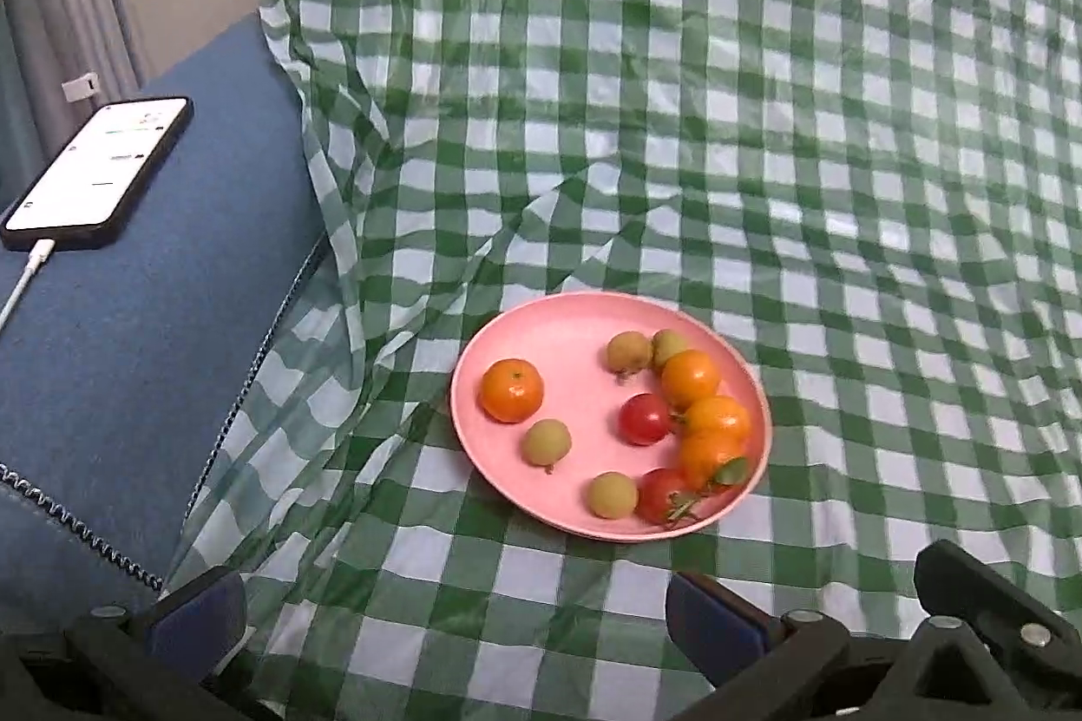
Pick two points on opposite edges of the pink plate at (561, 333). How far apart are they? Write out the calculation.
Real size ≈ 19.7 cm
Edge pixels: (452, 381), (769, 451)
Size in pixels = √((769 − 452)² + (451 − 381)²) = 325 px
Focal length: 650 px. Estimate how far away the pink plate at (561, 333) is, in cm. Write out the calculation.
Depth = focal length × real size ÷ size in pixels = 650 × 19.7 ÷ 325 = 39.4 cm
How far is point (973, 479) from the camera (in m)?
0.347
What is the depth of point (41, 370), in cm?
24.1
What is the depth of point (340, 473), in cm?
35.9
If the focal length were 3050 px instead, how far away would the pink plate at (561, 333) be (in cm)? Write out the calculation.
Depth = focal length × real size ÷ size in pixels = 3050 × 19.7 ÷ 325 = 184.9 cm
